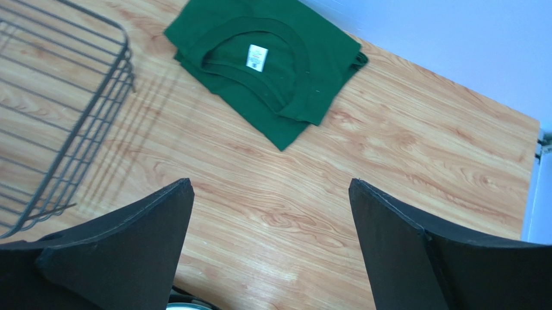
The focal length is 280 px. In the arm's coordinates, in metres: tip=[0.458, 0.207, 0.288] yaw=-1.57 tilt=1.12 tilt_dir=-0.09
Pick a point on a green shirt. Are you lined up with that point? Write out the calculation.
Green shirt: at (280, 91)
Going straight down, the gripper lands at: (242, 206)
Error right in the image ≈ 0.053 m
Error up in the image ≈ 0.173 m
Image right, in the arm's axes = (cos(yaw), sin(yaw)) = (cos(-1.57), sin(-1.57)) = (0.001, -1.000)
Image up, in the arm's axes = (-sin(yaw), cos(yaw)) = (1.000, 0.001)
Move = error right · image right + error up · image up = 0.053 · (0.001, -1.000) + 0.173 · (1.000, 0.001) = (0.173, -0.053) m
Target = tip + move = (0.458, 0.207) + (0.173, -0.053) = (0.631, 0.154) m
Length of the move = √(0.173² + (-0.053)²) = 0.181 m
Lined up (within 0.02 m)? 0.181 ≥ 0.02, so no
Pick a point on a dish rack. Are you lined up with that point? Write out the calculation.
Dish rack: at (67, 75)
Going straight down, the gripper lands at: (242, 206)
Error right in the image ≈ -0.257 m
Error up in the image ≈ 0.186 m
Image right, in the arm's axes = (cos(yaw), sin(yaw)) = (cos(-1.57), sin(-1.57)) = (0.001, -1.000)
Image up, in the arm's axes = (-sin(yaw), cos(yaw)) = (1.000, 0.001)
Move = error right · image right + error up · image up = -0.257 · (0.001, -1.000) + 0.186 · (1.000, 0.001) = (0.186, 0.257) m
Target = tip + move = (0.458, 0.207) + (0.186, 0.257) = (0.644, 0.464) m
Length of the move = √(0.186² + 0.257²) = 0.317 m
Lined up (within 0.02 m)? 0.317 ≥ 0.02, so no
